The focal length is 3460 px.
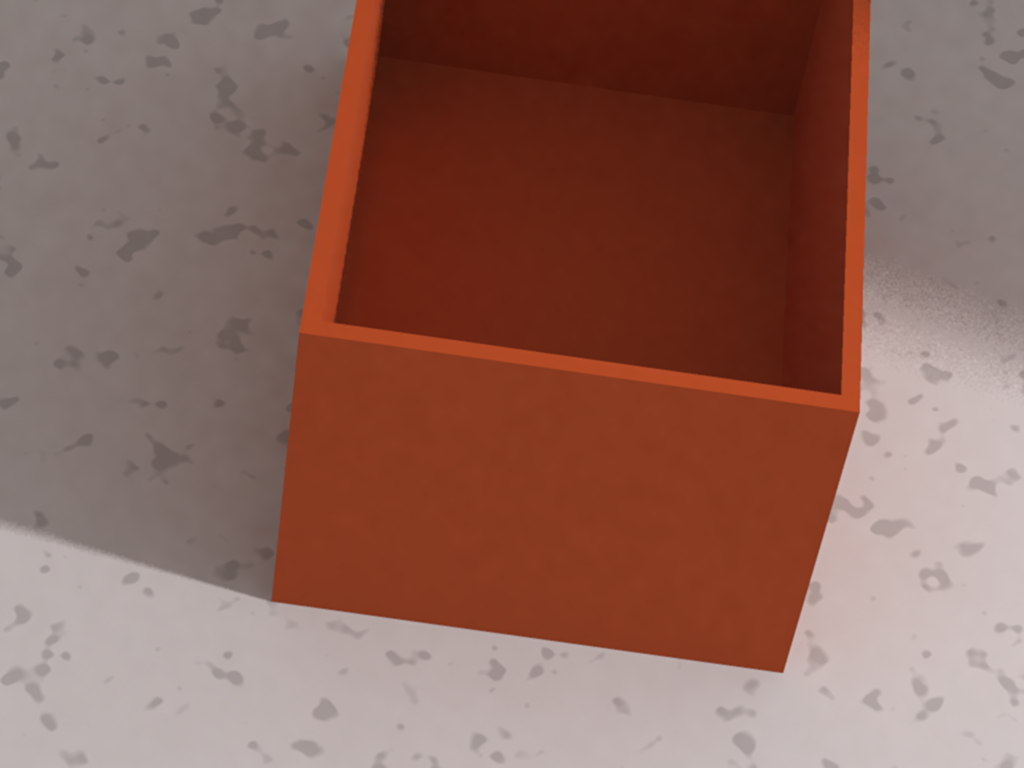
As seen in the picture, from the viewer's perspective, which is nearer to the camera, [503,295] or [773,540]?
[773,540]

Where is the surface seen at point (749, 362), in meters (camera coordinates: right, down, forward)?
(0.051, -0.005, 0.745)

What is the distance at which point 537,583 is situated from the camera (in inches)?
26.78

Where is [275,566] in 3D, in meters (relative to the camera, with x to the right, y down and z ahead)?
(-0.047, 0.036, 0.683)

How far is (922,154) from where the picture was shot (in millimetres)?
798

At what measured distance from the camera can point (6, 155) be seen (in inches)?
30.08

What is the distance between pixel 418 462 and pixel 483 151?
0.458 feet

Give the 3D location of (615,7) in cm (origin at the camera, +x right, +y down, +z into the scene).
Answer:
(2.3, -8.4, 77.6)

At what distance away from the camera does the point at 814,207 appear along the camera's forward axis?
726 millimetres

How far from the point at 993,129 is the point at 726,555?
18.0 cm

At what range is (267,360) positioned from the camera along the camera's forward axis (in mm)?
734

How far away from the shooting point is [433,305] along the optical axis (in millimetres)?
745

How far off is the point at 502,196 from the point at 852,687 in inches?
5.70

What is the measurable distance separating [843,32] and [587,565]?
0.422 feet

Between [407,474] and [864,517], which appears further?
[864,517]

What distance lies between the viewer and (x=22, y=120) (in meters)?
0.77

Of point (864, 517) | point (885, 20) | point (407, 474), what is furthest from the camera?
point (885, 20)

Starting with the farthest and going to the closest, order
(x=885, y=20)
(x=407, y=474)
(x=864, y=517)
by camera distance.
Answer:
(x=885, y=20)
(x=864, y=517)
(x=407, y=474)

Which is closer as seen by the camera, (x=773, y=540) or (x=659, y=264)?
(x=773, y=540)

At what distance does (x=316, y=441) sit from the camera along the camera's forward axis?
654 mm

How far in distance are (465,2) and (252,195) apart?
0.217 feet

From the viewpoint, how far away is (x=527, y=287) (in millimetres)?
752

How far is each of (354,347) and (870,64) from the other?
22.6 cm
